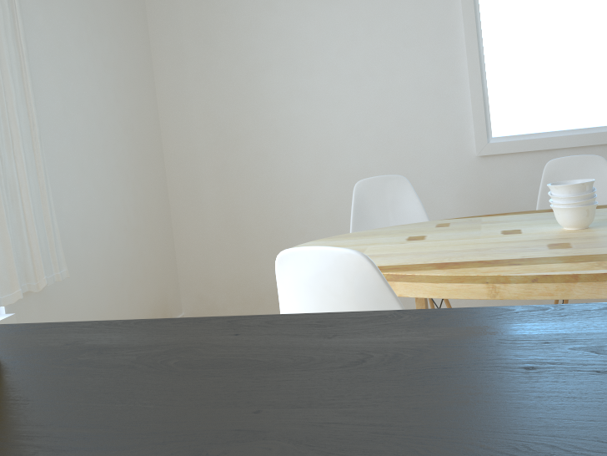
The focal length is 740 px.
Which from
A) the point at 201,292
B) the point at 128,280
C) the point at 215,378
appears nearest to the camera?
the point at 215,378

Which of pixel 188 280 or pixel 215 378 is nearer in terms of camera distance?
pixel 215 378

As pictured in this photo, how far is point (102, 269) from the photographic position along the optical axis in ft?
12.4

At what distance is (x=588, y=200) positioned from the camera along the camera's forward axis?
2.47m

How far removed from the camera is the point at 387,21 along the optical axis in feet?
13.5

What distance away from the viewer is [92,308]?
3.68 meters

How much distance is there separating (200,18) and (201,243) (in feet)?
4.54

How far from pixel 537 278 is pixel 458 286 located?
21 centimetres

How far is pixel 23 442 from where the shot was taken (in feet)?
1.95

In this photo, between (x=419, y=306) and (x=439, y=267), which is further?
(x=419, y=306)

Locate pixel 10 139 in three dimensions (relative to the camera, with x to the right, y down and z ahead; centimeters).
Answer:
(-121, -36, 296)

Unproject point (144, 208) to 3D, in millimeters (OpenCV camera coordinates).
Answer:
(-930, -114, 4282)

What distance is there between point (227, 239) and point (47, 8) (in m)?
1.77

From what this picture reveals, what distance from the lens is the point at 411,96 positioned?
4153 millimetres

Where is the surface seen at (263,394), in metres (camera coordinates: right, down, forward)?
(-0.04, 0.14, 0.65)

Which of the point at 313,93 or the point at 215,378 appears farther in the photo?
the point at 313,93

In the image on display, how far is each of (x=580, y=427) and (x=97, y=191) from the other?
138 inches

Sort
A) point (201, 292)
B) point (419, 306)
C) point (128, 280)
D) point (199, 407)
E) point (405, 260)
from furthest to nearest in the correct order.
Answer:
1. point (201, 292)
2. point (128, 280)
3. point (419, 306)
4. point (405, 260)
5. point (199, 407)

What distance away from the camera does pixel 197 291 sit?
4665mm

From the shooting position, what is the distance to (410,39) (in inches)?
161

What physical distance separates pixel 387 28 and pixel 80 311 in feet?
7.38

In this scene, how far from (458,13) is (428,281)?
7.86ft

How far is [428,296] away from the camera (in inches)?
82.4
